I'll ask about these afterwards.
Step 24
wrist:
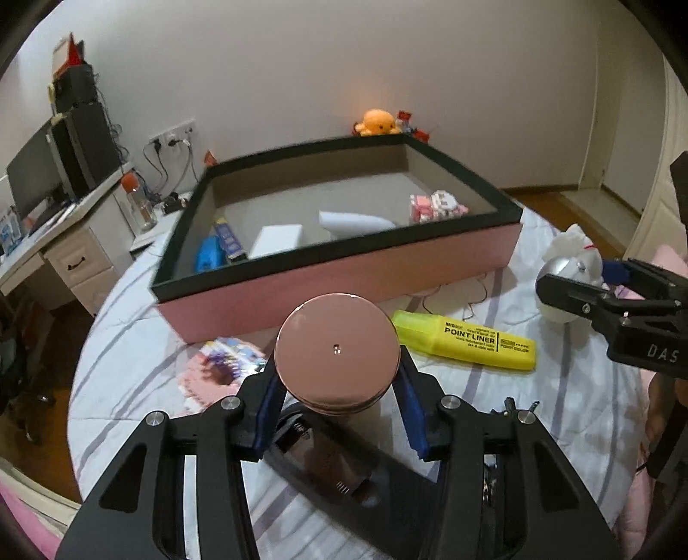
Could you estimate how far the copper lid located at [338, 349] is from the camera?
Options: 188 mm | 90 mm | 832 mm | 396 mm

90 mm

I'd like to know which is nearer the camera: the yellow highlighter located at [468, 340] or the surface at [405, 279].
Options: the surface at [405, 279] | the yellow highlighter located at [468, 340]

the yellow highlighter located at [468, 340]

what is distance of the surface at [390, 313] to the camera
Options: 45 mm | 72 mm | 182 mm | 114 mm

182 mm

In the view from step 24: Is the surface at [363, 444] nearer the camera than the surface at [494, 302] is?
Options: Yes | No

Yes

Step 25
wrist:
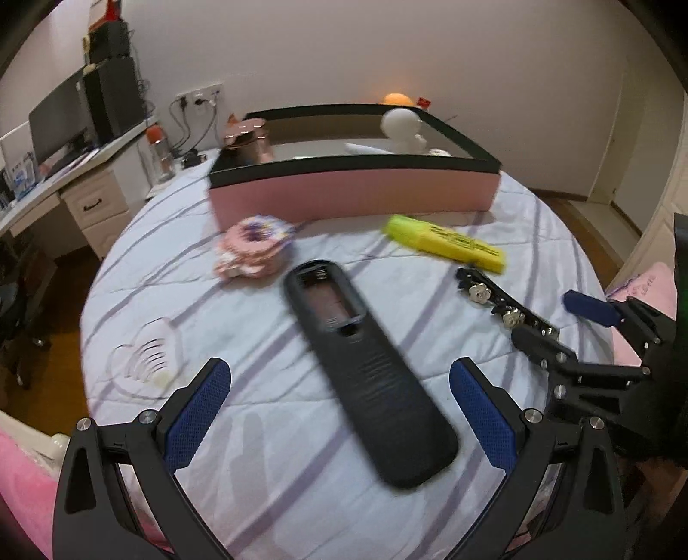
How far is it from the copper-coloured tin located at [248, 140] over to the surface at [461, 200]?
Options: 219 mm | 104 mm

219 mm

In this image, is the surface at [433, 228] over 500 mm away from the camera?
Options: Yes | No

No

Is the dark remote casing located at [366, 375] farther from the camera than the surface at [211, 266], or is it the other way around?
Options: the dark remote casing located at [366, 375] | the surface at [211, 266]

the surface at [211, 266]

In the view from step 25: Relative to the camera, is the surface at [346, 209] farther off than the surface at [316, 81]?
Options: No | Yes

No

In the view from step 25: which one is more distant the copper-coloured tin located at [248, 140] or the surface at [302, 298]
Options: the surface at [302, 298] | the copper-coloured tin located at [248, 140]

the copper-coloured tin located at [248, 140]

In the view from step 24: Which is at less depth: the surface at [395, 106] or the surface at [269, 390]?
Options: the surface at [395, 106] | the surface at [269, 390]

the surface at [269, 390]

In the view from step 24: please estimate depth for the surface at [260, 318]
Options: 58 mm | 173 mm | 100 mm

173 mm

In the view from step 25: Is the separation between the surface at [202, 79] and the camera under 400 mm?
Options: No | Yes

No

